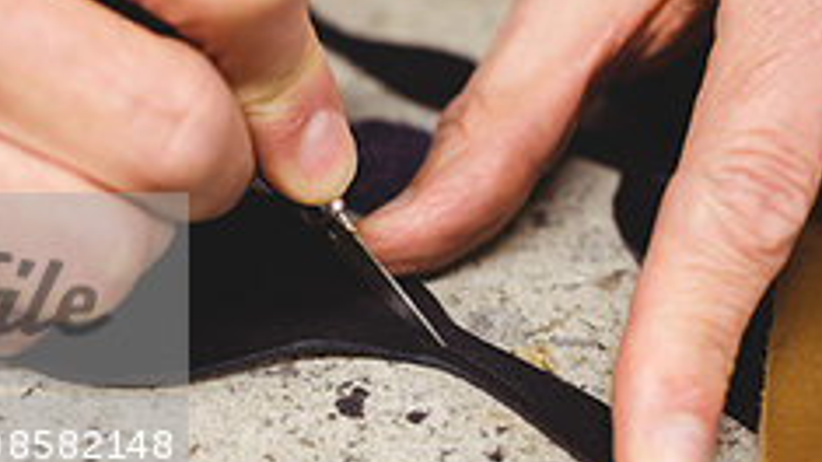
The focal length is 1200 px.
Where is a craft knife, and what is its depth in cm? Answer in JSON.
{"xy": [369, 264], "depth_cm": 17.6}
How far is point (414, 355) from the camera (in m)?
0.17
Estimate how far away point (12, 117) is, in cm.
14.3
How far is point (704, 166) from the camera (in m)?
0.16
